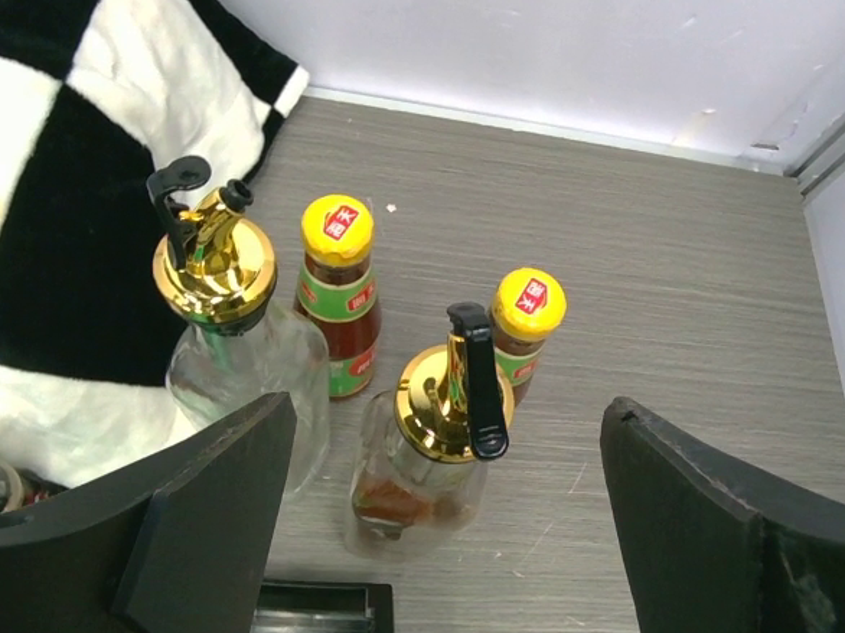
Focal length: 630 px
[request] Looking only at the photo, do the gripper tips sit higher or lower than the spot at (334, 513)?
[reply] Higher.
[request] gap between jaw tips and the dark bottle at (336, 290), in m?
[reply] 0.172 m.
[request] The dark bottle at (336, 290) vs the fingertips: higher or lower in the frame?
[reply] Higher.
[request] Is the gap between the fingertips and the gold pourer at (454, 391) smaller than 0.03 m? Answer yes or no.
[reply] Yes.
